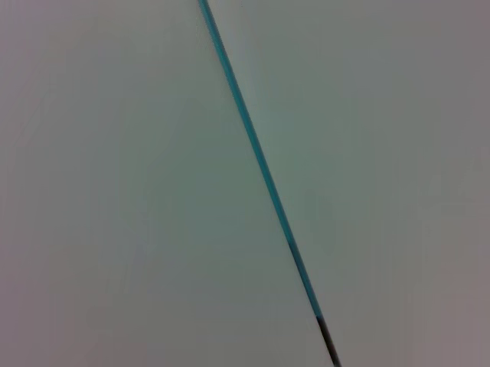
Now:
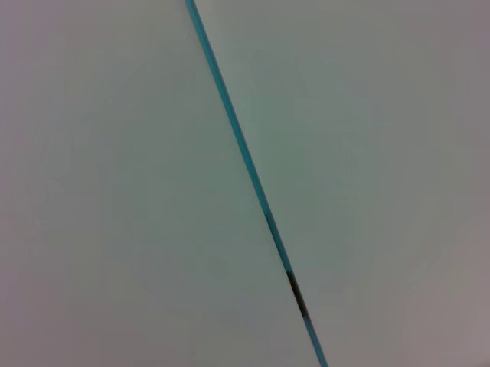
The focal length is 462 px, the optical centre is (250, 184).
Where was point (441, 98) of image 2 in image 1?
[416, 47]
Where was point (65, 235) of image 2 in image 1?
[20, 189]
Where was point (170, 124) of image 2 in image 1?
[130, 71]
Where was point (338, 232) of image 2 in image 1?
[308, 188]
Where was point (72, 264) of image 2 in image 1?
[28, 220]
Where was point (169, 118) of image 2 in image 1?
[129, 65]
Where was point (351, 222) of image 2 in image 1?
[321, 178]
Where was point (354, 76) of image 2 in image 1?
[326, 22]
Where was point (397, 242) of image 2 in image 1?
[369, 198]
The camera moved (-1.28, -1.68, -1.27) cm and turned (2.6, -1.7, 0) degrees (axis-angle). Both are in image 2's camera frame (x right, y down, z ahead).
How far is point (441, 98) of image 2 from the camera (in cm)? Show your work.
In image 1: (416, 47)
Lens distortion: small
Corrected for the turn = (416, 47) rotated by (-2.6, 1.7, 0) degrees = (429, 68)
Disparity in y = 68 - 98 = -30 px
Pixels from centre = 68 - 184 = -116 px
Depth = (focal length · move down - pixels from centre · move ahead) / disparity = (462 · (-1.68) - (-116) · (-1.27)) / (-30) = (-776.16 - 147.32) / (-30) = -923.48 / (-30) = 30.8 cm
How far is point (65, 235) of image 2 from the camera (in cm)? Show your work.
In image 1: (20, 189)
Lens distortion: small
Corrected for the turn = (20, 189) rotated by (-2.6, 1.7, 0) degrees = (37, 210)
Disparity in x = 37 - 65 = -28 px
Pixels from centre = 37 - 250 = -213 px
Depth = (focal length · move right - pixels from centre · move ahead) / disparity = (462 · (-1.28) - (-213) · (-1.27)) / (-28) = (-591.36 - 270.51) / (-28) = -861.87 / (-28) = 30.8 cm
